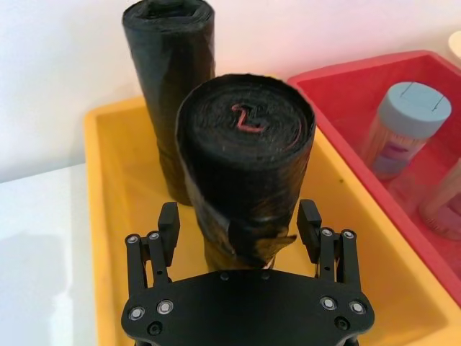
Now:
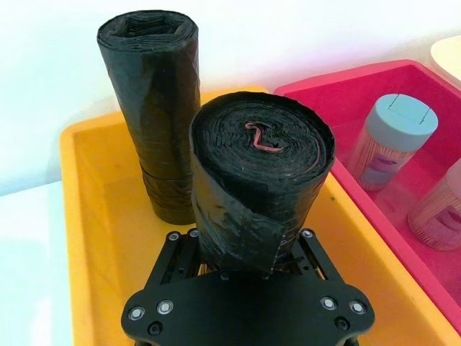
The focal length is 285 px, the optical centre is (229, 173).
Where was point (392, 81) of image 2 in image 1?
[408, 71]
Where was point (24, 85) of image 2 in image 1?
[53, 70]
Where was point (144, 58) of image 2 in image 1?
[164, 38]
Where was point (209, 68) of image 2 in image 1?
[225, 56]
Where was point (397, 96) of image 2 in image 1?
[410, 84]
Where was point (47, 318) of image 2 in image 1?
[70, 285]
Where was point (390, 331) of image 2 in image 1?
[394, 308]
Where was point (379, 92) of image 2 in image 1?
[394, 81]
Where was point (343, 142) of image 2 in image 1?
[356, 132]
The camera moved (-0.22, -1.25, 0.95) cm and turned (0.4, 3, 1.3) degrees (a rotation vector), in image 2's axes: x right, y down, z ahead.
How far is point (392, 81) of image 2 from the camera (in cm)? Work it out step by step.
Match in image 1: (408, 71)
Lens distortion: small
With the camera's turn undone = (408, 71) rotated by (-0.4, -3, -1.3) degrees = (385, 73)
Parallax in y = 73 - 81 = -8 px, too small to triangulate
Estimated depth ≈ 30.6 cm
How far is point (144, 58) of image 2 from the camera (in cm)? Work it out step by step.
Match in image 1: (164, 38)
Lens distortion: small
With the camera's turn undone = (164, 38) rotated by (-0.4, -3, -1.3) degrees = (145, 40)
Parallax in y = 40 - 58 = -18 px
Pixels from centre = 40 - 173 = -133 px
Depth = (focal length * move down - pixels from centre * move ahead) / parallax = (285 * (-1.25) - (-133) * 0.95) / (-18) = (-356.25 - (-126.35)) / (-18) = -229.9 / (-18) = 12.8 cm
